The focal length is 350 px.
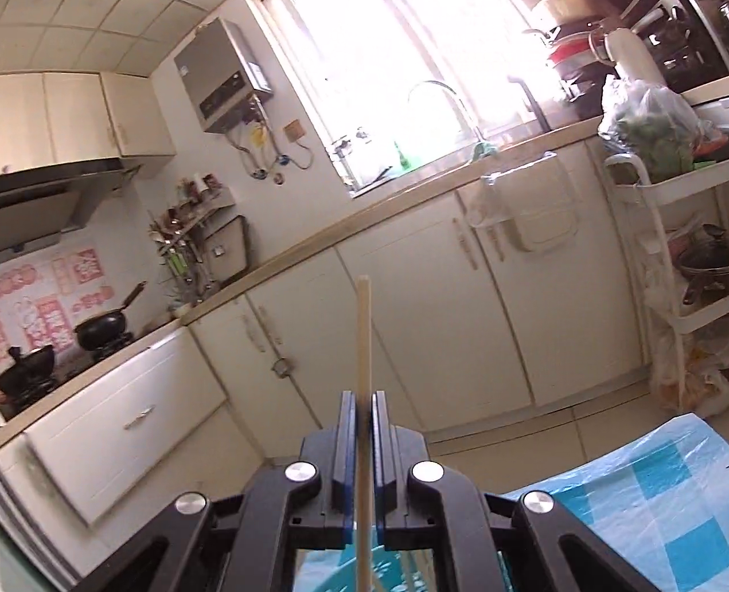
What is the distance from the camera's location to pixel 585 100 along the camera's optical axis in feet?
3.038

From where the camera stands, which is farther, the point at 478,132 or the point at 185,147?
the point at 185,147

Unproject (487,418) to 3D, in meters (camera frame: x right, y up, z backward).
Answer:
(0.381, -0.372, -0.994)

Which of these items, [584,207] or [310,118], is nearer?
[584,207]

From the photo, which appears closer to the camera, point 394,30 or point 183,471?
point 183,471

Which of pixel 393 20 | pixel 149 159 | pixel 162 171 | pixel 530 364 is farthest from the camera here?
pixel 162 171

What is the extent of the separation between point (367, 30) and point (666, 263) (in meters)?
1.495

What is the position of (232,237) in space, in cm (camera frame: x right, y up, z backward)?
(-63.8, 28.8, -161.0)

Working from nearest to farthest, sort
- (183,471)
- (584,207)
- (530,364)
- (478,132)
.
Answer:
(584,207)
(530,364)
(183,471)
(478,132)

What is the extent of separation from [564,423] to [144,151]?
2.138m

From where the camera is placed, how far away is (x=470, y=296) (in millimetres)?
893

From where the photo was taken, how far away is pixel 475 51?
1.174m

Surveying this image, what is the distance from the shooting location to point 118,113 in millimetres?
1322

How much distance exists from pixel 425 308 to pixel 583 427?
579mm

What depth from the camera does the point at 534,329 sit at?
858mm

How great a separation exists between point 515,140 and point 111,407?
1711 mm

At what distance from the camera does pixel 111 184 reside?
1.257m

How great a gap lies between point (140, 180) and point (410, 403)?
1863 mm

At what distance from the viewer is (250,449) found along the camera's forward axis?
1.322m

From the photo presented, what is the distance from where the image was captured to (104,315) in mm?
1149

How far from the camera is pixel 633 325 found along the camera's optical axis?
758mm

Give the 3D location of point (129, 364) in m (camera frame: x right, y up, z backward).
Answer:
(-0.770, -0.212, -0.953)

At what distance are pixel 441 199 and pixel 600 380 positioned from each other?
686mm
